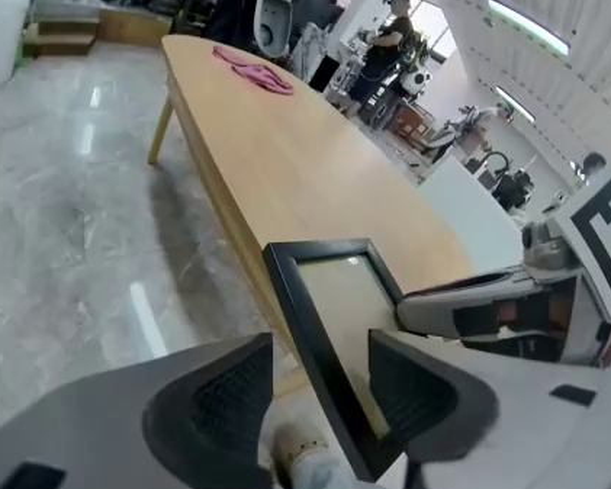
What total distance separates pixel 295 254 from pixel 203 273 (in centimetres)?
52.8

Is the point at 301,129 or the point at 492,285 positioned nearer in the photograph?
the point at 492,285

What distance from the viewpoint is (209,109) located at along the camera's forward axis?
0.239m

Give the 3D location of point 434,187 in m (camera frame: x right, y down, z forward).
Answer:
(0.652, -0.281, 0.979)

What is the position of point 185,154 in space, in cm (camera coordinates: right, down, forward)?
(-50.0, -36.2, 80.2)

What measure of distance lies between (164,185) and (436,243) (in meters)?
0.815

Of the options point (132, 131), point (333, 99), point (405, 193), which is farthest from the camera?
point (333, 99)

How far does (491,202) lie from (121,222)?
4.613 feet

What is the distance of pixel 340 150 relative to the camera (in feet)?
1.234

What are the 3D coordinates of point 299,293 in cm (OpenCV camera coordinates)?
(-0.4, 3.0, 13.3)

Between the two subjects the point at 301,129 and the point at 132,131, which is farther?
the point at 132,131

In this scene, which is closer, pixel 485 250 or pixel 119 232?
pixel 119 232

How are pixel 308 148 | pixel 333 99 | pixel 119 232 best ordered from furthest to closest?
1. pixel 333 99
2. pixel 119 232
3. pixel 308 148

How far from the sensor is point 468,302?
11.9cm

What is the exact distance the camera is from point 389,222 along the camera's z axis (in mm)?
294

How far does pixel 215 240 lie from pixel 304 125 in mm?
460

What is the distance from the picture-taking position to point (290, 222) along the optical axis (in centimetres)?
18.9

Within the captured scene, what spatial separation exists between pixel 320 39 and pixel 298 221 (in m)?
2.638

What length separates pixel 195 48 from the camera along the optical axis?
38.6cm

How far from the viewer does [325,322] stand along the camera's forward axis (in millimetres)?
133

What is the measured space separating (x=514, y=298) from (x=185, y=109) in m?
0.374

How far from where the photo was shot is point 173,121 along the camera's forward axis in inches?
34.69

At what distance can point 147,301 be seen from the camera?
1.561 ft
